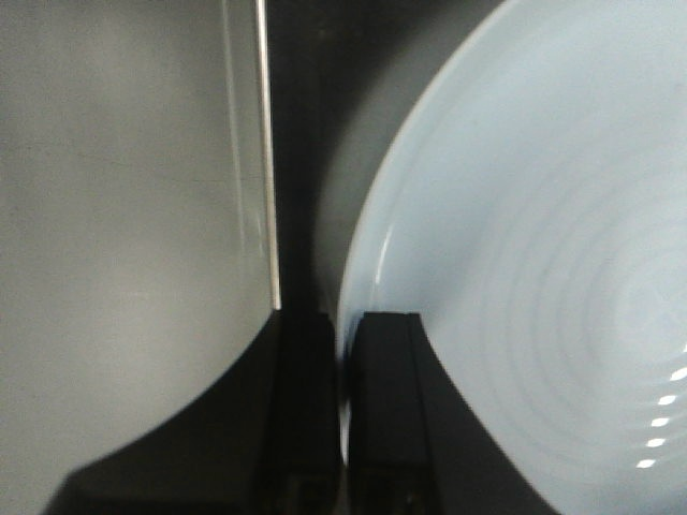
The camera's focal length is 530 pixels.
camera depth of the spot at pixel <502, 221> (inches):
5.0
farthest of the spot at pixel <347, 28> and the spot at pixel <668, 322>:
spot at pixel <668, 322>
additional distance the spot at pixel <558, 368> beyond the spot at pixel <379, 371> (inches):
1.8
